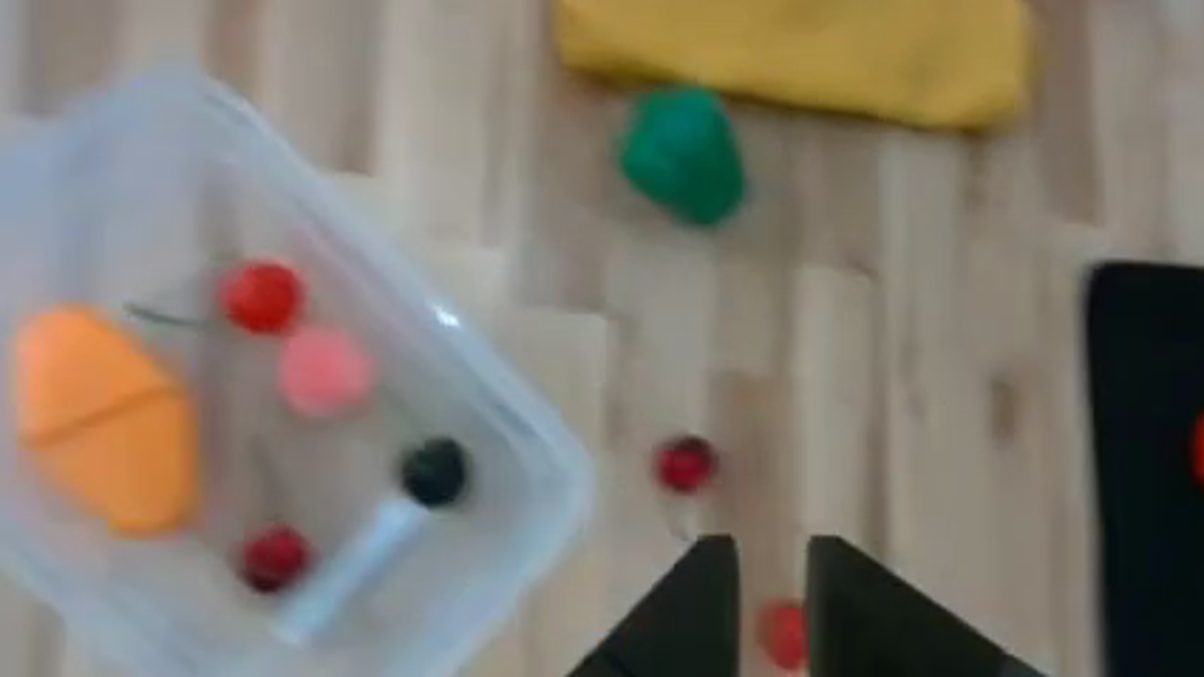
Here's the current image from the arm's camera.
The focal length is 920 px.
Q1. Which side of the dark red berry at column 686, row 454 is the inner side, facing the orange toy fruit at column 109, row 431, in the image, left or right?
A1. left

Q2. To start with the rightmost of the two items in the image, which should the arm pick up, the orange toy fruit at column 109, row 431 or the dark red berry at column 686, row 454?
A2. the dark red berry

